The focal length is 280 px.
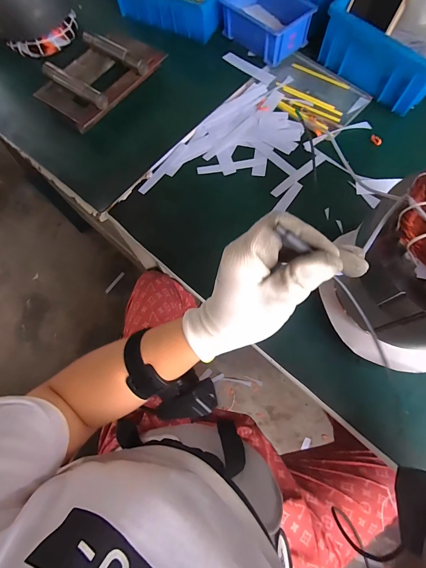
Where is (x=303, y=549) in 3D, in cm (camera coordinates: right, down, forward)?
(13.4, 39.4, 42.1)

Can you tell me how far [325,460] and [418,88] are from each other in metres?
0.658

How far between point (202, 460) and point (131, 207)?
1.178 ft

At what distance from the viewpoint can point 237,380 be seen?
107.6cm

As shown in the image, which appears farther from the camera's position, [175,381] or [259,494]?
[259,494]

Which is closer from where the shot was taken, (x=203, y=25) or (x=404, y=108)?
(x=404, y=108)

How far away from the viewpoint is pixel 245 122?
1.555 feet

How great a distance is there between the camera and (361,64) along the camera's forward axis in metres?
0.462

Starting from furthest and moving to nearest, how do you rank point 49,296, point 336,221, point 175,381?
point 49,296 → point 336,221 → point 175,381

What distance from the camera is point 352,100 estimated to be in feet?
1.598

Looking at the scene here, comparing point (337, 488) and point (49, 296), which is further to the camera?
point (49, 296)

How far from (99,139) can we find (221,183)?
0.756ft

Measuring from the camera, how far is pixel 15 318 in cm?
123.9

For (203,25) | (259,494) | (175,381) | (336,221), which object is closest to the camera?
(175,381)

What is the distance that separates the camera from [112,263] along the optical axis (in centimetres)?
130.2

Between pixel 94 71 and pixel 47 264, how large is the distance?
1006 millimetres

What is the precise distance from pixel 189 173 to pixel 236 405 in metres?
0.879

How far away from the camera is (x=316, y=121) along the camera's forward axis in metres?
0.470

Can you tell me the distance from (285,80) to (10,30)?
0.525 metres

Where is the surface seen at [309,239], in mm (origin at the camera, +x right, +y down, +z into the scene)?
(64, -29, 187)

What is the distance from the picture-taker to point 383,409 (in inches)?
13.33

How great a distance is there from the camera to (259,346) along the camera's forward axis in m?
0.369

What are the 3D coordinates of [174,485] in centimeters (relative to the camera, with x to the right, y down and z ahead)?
(-3.5, 18.3, 25.8)
